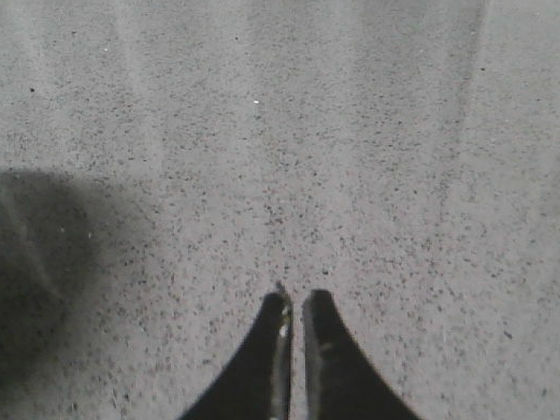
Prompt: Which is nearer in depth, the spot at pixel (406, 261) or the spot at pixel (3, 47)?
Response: spot at pixel (406, 261)

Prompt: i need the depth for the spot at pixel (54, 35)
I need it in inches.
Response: 20.6

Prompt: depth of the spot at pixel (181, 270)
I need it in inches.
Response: 11.0

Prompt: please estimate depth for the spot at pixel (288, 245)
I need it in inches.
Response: 11.4

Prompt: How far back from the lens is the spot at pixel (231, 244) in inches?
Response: 11.5

